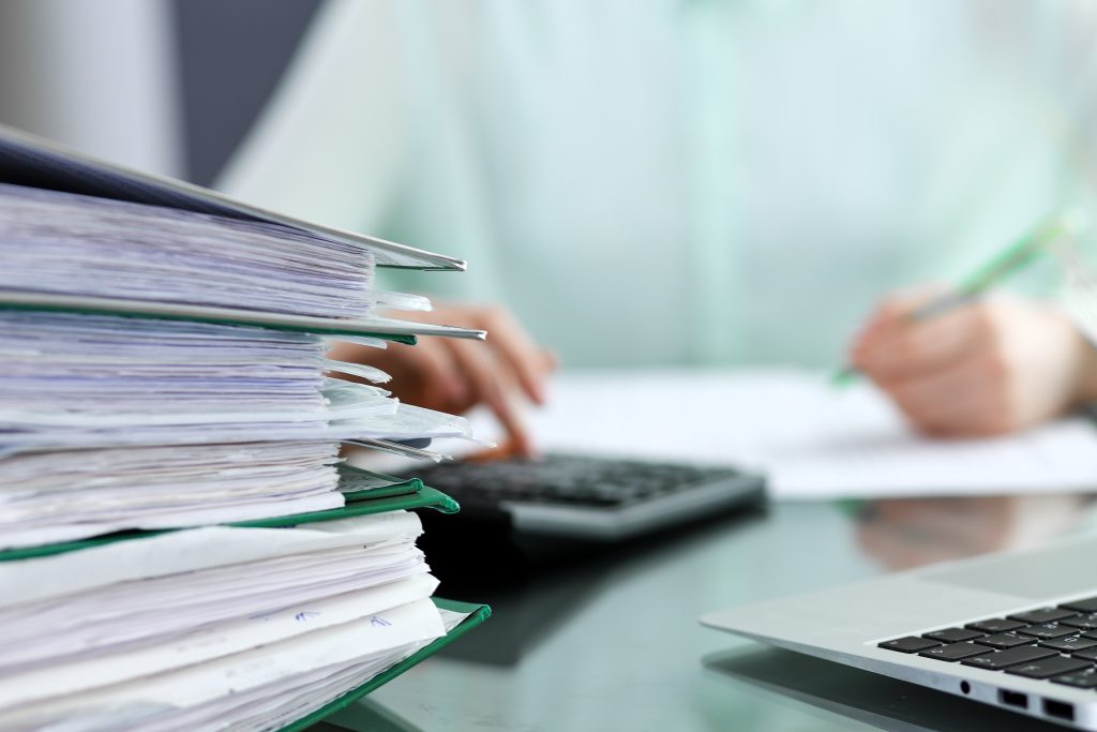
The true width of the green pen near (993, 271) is 1.0 cm.
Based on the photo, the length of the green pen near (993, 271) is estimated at 13.0 cm.
